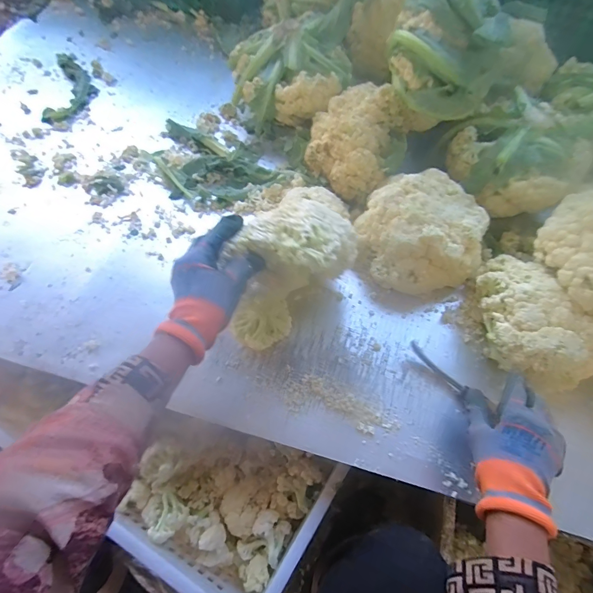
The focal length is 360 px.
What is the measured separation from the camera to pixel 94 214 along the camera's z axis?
610 millimetres

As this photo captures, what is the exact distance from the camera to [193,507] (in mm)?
524

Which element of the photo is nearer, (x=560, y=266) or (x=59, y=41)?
(x=560, y=266)

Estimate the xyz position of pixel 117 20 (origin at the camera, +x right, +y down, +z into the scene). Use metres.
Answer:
(-0.384, -0.596, 0.832)

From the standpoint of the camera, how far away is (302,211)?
419 mm

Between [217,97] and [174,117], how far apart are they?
0.094m

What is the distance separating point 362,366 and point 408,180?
26.2 centimetres

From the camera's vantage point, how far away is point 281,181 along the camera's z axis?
0.613 meters

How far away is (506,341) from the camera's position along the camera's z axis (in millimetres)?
424

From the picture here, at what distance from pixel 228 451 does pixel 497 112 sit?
25.45 inches

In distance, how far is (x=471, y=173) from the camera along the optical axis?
0.520 meters

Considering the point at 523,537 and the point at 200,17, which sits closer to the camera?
the point at 523,537

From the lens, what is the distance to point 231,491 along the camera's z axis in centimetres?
51.6

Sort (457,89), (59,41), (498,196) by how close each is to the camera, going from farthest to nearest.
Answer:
(59,41)
(498,196)
(457,89)

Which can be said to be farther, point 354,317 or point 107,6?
point 107,6

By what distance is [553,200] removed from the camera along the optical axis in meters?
0.494

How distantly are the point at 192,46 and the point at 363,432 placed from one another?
2.725ft

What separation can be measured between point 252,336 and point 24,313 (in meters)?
0.326

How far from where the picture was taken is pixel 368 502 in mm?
685

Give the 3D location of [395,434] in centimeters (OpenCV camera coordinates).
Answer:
(12.6, 17.5, 44.2)

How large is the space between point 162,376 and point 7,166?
1.862ft

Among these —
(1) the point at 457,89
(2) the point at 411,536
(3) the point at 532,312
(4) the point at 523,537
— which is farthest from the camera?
(1) the point at 457,89

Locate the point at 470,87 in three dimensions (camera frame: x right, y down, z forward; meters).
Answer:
(0.228, -0.270, 0.461)
